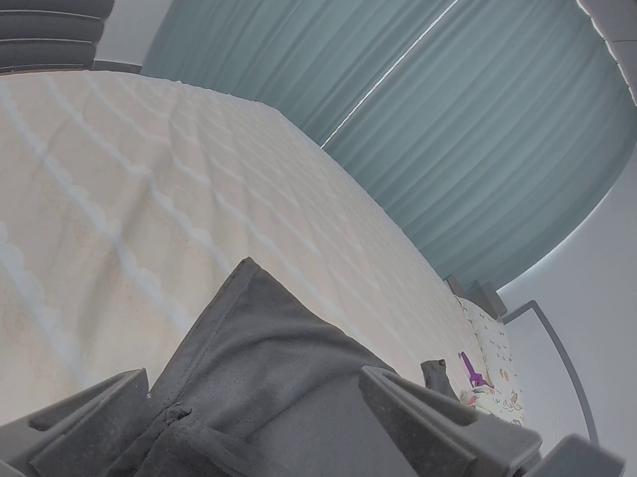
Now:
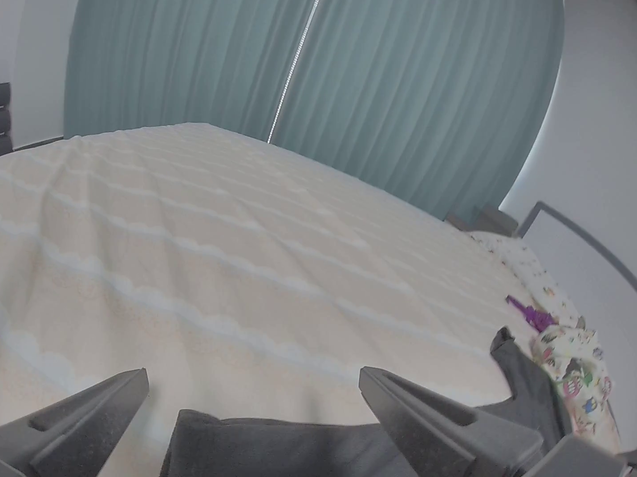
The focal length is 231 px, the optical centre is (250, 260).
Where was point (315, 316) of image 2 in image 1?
[314, 263]
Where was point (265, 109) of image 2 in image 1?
[331, 118]
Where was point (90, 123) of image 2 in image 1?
[171, 65]
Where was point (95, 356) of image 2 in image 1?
[204, 222]
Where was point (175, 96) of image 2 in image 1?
[257, 74]
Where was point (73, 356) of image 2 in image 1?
[192, 217]
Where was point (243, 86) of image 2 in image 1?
[320, 91]
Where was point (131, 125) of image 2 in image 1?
[207, 83]
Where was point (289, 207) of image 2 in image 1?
[320, 203]
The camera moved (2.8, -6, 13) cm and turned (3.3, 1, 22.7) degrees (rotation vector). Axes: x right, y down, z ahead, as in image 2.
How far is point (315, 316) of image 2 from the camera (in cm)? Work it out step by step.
In image 1: (314, 263)
Lens distortion: small
Corrected for the turn = (314, 263) rotated by (-3.3, -1, -22.7) degrees = (309, 252)
Shift in y = 252 − 316 = -64 px
Pixels from centre = 252 − 260 = -8 px
Depth = (focal length × move down − pixels from centre × move ahead) ÷ shift = (231 × (-6) − (-8) × 13) ÷ (-64) = (-1386 − (-104)) ÷ (-64) = -1282 ÷ (-64) = 20.0 cm
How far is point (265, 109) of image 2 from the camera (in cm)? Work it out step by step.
In image 1: (331, 118)
Lens distortion: too large to triangulate
Estimated depth ≈ 118.6 cm
